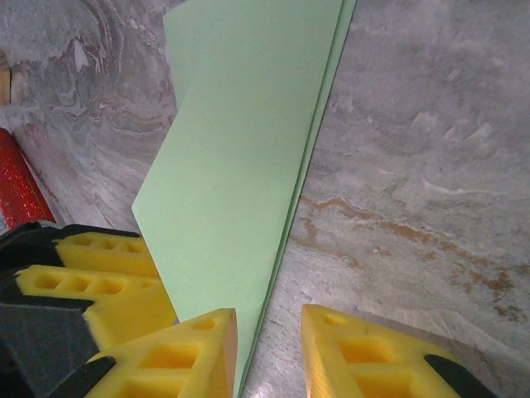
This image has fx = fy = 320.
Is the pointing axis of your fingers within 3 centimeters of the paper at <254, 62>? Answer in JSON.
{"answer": false}
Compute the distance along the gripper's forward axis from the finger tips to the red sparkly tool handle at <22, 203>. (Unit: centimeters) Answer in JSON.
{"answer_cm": 22.5}
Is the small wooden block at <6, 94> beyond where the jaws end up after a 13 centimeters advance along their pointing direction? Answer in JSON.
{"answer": true}
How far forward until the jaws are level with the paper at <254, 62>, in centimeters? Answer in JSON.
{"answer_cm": 4.5}
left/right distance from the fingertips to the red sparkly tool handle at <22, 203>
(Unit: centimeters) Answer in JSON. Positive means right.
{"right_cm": -24.9}
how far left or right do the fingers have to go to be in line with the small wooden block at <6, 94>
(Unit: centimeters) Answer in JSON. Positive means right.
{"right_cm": -29.5}
